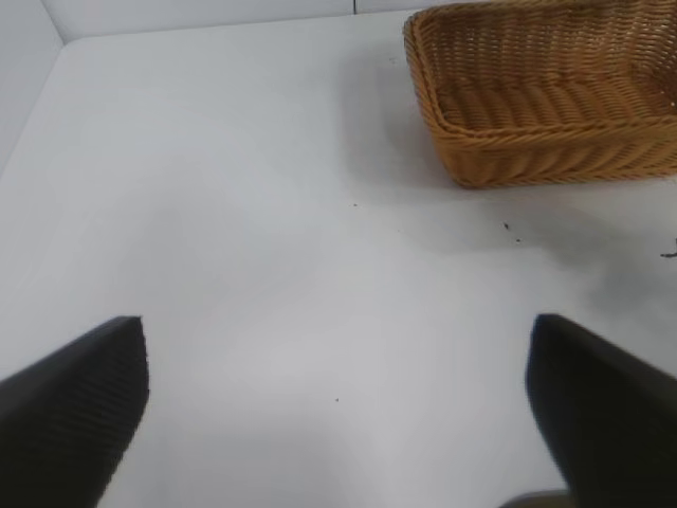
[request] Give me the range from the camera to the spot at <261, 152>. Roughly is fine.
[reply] I'd estimate 48 cm.
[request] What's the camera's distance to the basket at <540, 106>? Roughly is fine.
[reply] Around 49 cm.
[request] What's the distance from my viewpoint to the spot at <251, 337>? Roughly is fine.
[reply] Close to 37 cm.
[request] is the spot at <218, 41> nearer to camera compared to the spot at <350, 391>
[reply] no
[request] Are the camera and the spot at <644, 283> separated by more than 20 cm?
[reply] yes
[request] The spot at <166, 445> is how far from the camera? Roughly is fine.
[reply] It's 33 cm away.
